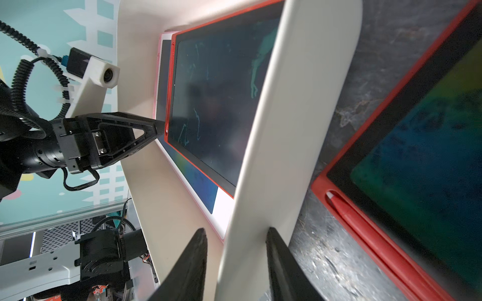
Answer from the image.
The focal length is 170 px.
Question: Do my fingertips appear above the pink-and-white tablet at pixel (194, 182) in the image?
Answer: No.

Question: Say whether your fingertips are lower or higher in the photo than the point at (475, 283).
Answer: Higher.

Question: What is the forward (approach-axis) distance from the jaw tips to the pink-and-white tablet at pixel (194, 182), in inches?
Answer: 4.9 inches.

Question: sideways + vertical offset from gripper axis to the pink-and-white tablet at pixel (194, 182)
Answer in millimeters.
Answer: Left: 60 millimeters / down: 56 millimeters.

